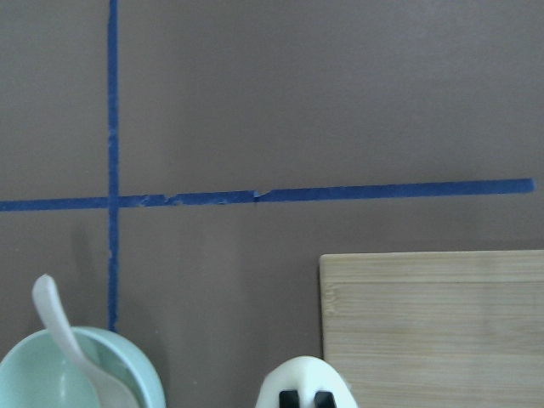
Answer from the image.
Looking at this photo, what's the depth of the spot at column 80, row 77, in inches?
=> 14.0 in.
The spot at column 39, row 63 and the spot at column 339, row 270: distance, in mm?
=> 333 mm.
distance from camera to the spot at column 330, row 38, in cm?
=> 31.0 cm.
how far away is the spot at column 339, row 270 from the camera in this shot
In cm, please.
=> 28.1 cm.
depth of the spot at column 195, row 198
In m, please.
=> 0.325 m.
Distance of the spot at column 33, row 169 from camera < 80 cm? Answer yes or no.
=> Yes.
